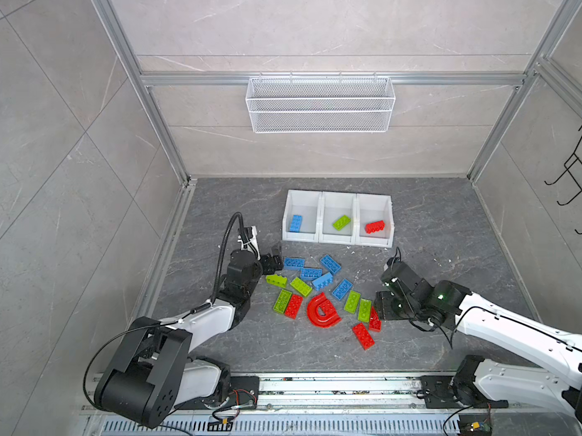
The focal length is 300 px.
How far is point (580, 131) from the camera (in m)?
0.748
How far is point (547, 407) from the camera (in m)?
0.518
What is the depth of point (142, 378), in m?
0.427
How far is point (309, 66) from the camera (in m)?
0.919
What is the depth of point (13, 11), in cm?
56.0
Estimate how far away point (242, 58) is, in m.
0.897
